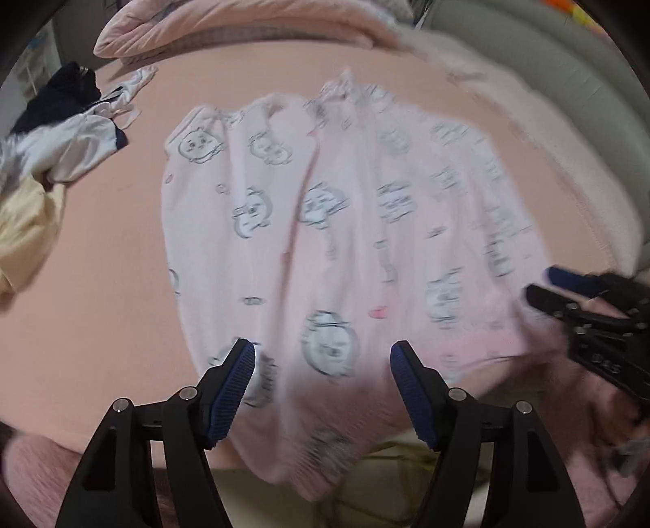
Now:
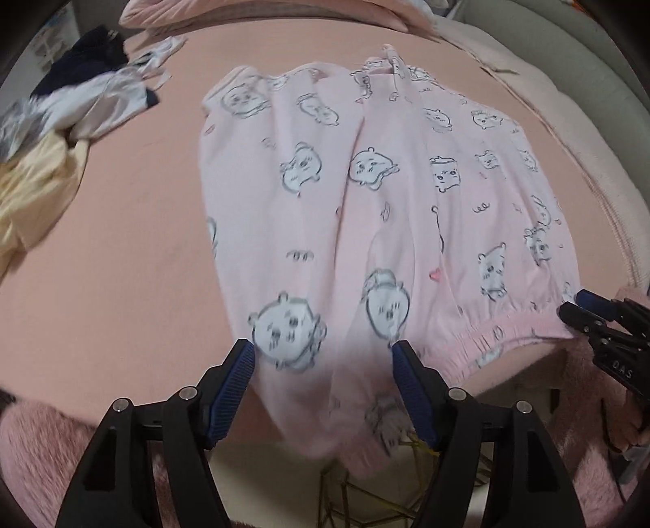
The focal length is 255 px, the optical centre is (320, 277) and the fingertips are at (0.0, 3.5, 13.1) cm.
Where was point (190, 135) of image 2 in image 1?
[157, 181]
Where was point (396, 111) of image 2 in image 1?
[348, 141]
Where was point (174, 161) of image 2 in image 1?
[144, 210]
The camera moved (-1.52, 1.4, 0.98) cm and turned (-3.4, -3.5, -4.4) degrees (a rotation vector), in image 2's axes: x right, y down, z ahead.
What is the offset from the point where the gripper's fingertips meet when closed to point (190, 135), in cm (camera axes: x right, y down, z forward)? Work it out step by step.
Same point in image 1: (157, 181)
Lens distortion: too large to triangulate
Depth ≈ 16.8 cm
Right of the camera ≈ -10.9 cm
Down from the camera ≈ -11.9 cm
From the fingertips = (right, down, depth) - fingertips = (-10.9, -11.9, 16.8) - (0.0, 3.5, 13.1) = (-10.9, -15.4, 3.7) cm
Between the fingers? no
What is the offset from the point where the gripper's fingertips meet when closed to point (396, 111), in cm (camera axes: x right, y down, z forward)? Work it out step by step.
Same point in image 1: (348, 141)
Lens distortion: too large to triangulate
Depth ≈ 18.4 cm
Right of the camera ≈ 6.7 cm
Down from the camera ≈ -14.7 cm
From the fingertips = (right, down, depth) - fingertips = (6.7, -14.7, 18.4) - (0.0, 3.5, 13.1) = (6.7, -18.2, 5.3) cm
Between the fingers? no
